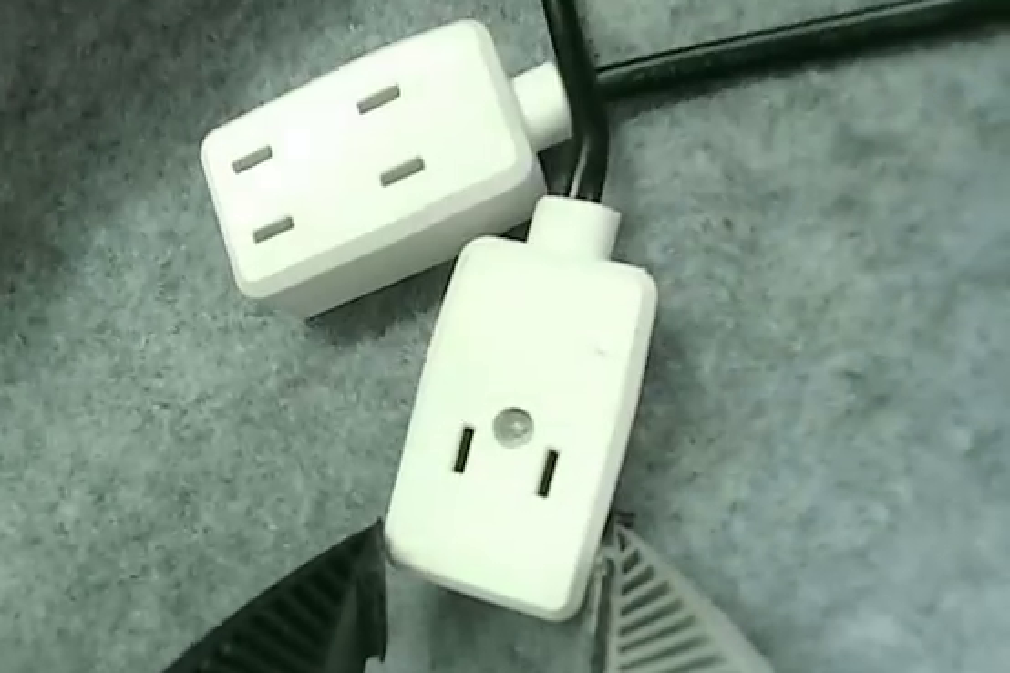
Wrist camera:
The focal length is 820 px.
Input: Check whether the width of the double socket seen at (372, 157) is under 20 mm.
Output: no
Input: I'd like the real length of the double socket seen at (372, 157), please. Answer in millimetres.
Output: 53 mm
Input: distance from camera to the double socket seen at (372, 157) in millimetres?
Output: 116 mm
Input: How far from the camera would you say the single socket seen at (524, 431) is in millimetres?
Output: 111 mm
